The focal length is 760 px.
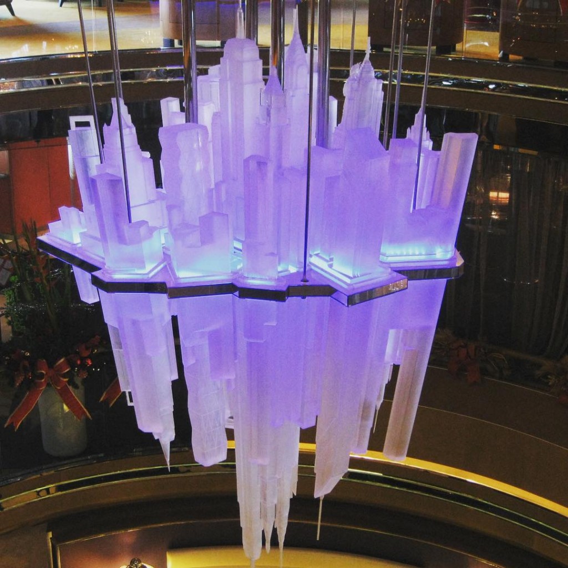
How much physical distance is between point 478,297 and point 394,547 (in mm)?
2002

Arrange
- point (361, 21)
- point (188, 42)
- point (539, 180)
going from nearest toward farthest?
point (188, 42)
point (361, 21)
point (539, 180)

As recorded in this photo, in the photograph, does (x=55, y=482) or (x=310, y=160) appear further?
(x=55, y=482)

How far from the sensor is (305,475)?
5039 millimetres

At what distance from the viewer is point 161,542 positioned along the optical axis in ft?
17.9

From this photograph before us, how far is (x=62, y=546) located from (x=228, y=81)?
179 inches

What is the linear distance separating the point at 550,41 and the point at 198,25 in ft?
7.31

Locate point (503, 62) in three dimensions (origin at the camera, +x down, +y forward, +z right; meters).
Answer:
(-1.44, 4.96, 1.43)

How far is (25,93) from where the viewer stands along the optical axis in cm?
485

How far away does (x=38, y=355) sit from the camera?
183 inches

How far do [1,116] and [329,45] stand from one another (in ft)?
12.7

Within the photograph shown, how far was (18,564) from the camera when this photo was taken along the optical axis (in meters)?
5.30

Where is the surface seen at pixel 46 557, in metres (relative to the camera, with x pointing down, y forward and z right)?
(1.91, 5.32, -1.66)

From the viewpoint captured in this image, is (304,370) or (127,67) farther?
(127,67)

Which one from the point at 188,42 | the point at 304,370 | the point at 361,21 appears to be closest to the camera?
the point at 188,42

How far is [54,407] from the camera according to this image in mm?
4879

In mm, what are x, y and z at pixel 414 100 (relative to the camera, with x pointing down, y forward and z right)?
(-1172, 4844, 829)

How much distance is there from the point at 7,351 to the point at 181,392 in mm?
1088

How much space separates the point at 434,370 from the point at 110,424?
2420 millimetres

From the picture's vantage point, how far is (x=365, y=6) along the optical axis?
15.6 ft

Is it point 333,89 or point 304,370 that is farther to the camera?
point 333,89

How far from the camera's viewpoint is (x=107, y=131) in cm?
155

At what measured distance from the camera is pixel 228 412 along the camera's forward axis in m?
1.92
